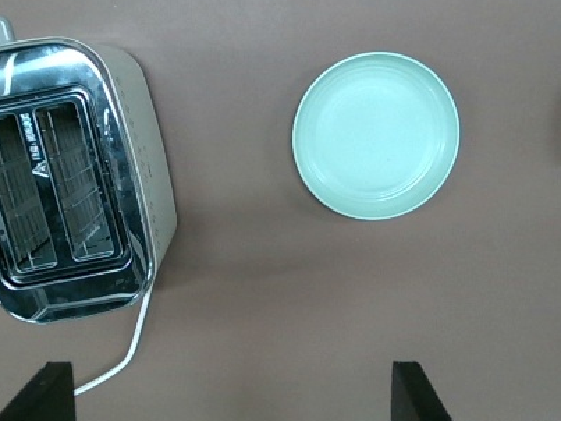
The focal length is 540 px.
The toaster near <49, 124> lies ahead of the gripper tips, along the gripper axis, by 312 mm.
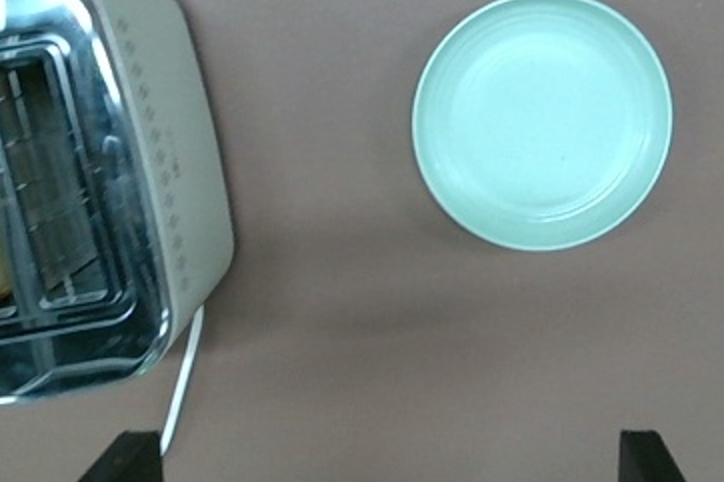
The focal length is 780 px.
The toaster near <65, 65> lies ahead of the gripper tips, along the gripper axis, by 256 mm.
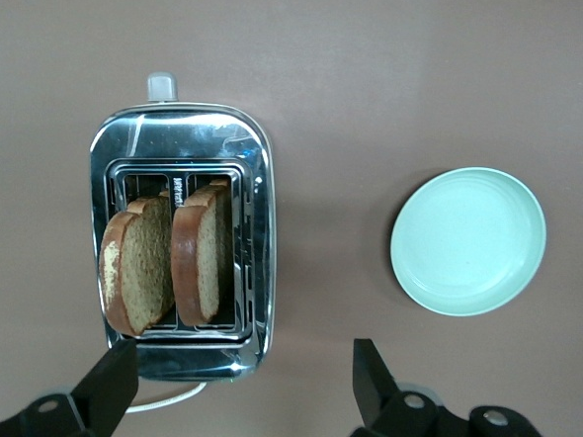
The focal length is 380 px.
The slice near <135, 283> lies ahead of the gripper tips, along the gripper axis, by 134 mm.
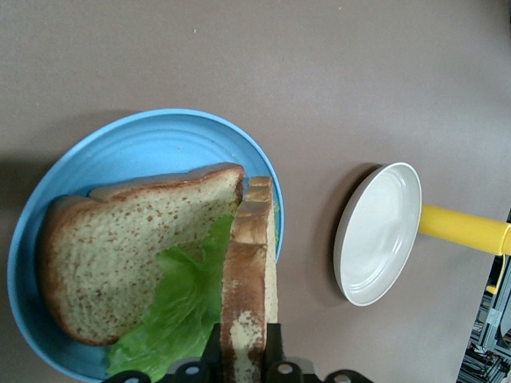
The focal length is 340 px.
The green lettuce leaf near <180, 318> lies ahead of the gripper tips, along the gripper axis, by 57 mm.
